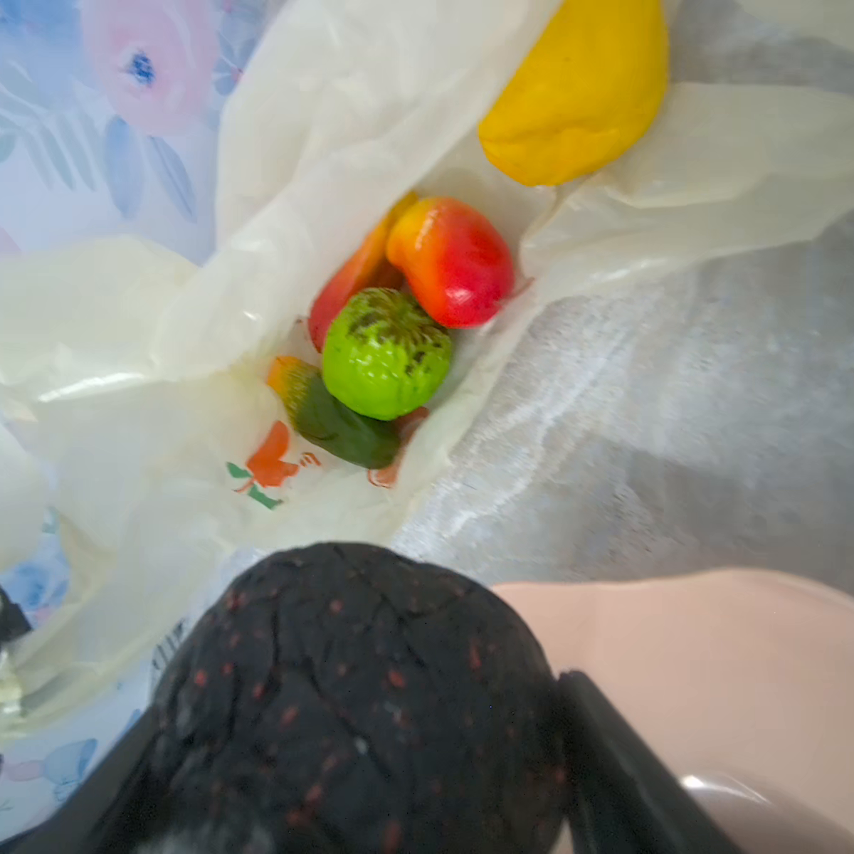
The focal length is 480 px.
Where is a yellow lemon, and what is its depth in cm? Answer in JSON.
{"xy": [572, 95], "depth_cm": 17.7}
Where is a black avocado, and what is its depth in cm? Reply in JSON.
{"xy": [359, 695], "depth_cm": 6.2}
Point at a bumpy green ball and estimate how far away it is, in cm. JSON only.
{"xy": [385, 362], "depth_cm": 24.7}
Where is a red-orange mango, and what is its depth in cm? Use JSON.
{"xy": [458, 259], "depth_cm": 23.0}
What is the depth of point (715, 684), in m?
0.16
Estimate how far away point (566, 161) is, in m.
0.20
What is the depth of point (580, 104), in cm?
17.8
